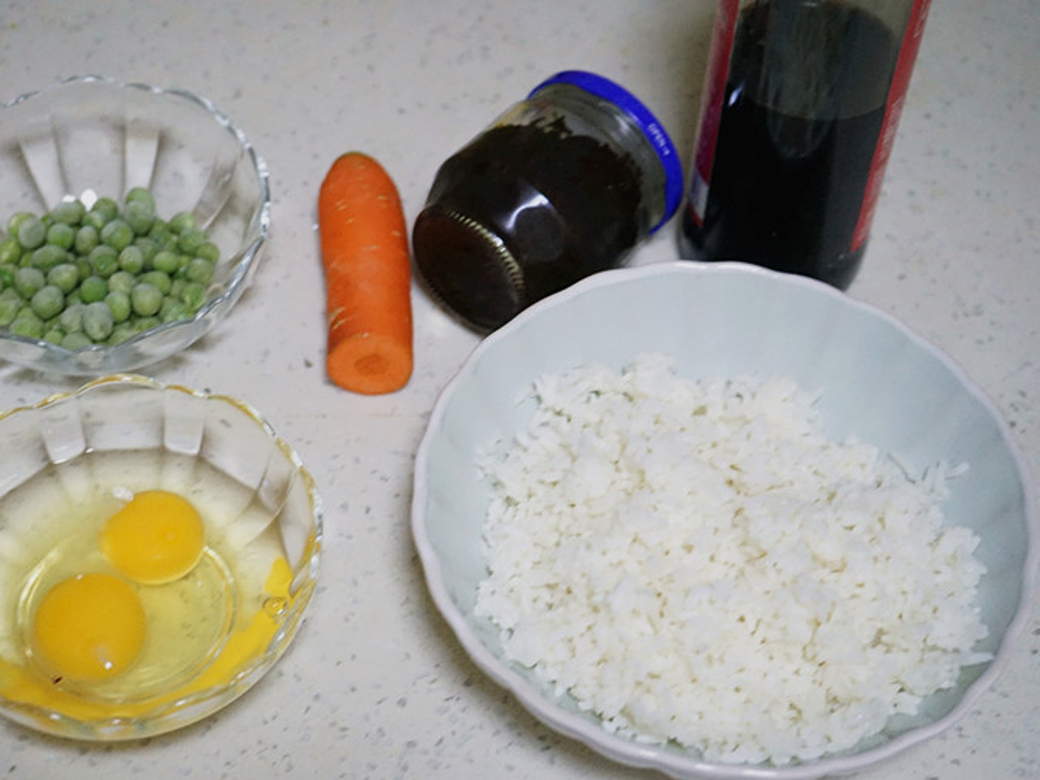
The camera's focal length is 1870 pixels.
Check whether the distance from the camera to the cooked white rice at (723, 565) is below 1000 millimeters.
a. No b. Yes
b
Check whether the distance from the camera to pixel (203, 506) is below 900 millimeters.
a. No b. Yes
b
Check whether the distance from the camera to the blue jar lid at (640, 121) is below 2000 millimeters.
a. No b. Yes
b
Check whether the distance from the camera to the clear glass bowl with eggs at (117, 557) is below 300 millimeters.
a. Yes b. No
b
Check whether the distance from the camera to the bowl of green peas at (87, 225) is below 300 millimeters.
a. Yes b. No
b
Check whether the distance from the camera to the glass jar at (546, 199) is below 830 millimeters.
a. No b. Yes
b
